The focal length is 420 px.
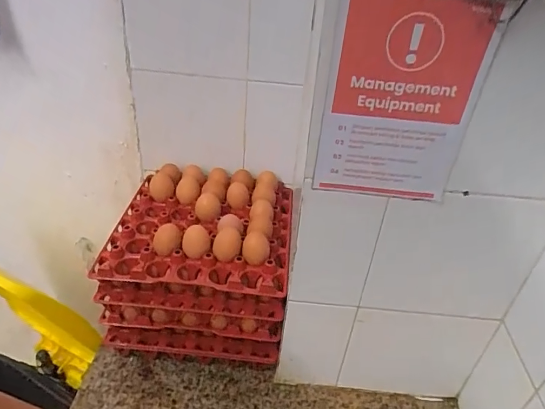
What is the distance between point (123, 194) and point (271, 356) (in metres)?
0.45

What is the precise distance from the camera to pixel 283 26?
1.866 ft

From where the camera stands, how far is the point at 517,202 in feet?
1.52

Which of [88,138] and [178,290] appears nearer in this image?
[178,290]

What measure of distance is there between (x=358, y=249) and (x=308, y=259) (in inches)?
2.61

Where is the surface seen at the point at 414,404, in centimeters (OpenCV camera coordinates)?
(22.9, 32.1, 67.2)

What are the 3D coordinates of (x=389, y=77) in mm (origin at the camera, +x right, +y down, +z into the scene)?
(110, -120, 394)

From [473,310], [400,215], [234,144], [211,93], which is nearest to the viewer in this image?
[400,215]

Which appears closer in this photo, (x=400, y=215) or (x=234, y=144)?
(x=400, y=215)

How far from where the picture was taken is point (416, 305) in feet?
1.87

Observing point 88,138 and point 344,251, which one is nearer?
point 344,251

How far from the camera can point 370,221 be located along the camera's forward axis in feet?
1.63

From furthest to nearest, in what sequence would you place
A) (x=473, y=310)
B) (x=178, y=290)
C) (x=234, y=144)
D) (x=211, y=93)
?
1. (x=234, y=144)
2. (x=211, y=93)
3. (x=178, y=290)
4. (x=473, y=310)

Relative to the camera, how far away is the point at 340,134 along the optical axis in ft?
1.41

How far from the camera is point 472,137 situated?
0.42m

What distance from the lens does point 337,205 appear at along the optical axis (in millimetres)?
482

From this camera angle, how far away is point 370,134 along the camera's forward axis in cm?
42.7

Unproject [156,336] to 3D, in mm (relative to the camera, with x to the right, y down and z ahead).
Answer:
(-191, 217, 689)

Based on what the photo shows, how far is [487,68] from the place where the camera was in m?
0.38

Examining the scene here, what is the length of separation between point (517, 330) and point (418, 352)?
0.451 ft

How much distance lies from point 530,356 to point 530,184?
282mm

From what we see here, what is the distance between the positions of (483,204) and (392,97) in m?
0.17

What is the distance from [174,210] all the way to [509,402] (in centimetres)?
61.3
